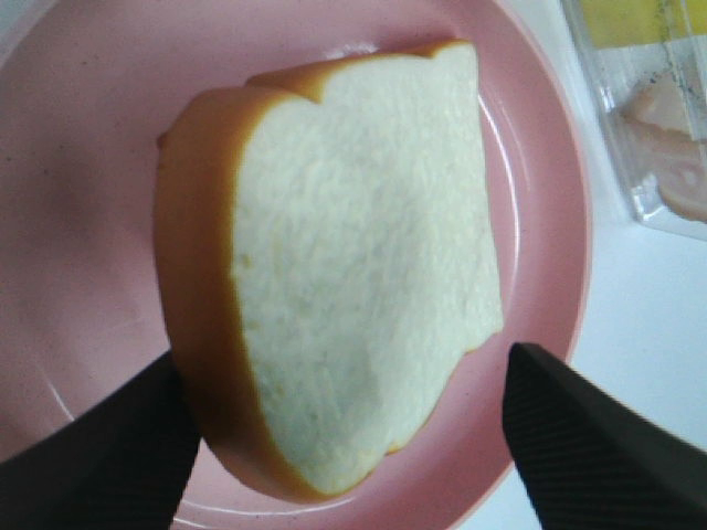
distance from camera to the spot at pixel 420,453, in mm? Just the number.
215
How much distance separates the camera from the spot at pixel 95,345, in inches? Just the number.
6.3
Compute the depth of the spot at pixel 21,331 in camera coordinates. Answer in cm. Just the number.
14.7
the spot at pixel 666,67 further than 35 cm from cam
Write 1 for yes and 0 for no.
0
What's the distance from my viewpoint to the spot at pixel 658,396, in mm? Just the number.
299
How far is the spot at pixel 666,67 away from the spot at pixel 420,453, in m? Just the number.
0.178
